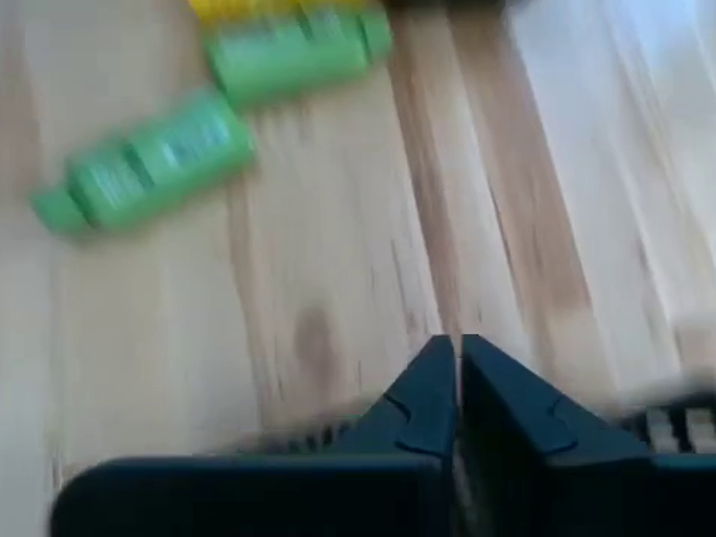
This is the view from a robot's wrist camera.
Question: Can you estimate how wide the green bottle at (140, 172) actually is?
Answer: Looks like 3.7cm.

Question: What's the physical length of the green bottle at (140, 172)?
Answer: around 9.8cm

